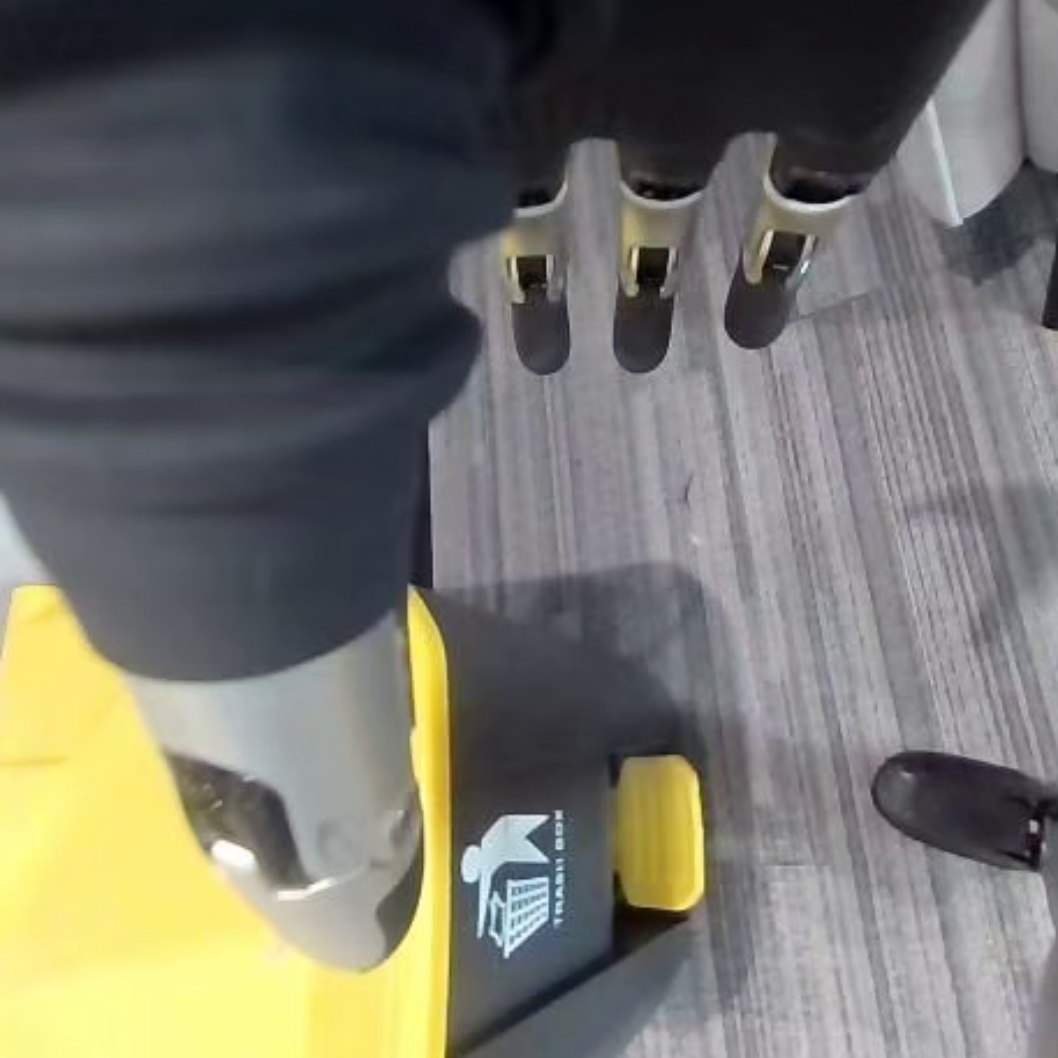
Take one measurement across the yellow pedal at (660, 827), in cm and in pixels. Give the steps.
True span ≈ 12.0 cm
Edges: (660, 758), (660, 908)
Span in the image = 908 - 758 = 150 px
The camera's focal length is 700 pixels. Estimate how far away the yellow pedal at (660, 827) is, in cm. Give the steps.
Distance from the camera = focal length · true span / span in the image = 700 · 12.0 / 150 = 56.0 cm
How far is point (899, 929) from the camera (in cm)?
54.4
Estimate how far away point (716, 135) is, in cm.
8.8
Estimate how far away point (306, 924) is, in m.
0.090
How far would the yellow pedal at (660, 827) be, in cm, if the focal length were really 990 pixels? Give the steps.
Distance from the camera = focal length · true span / span in the image = 990 · 12.0 / 150 = 79.2 cm
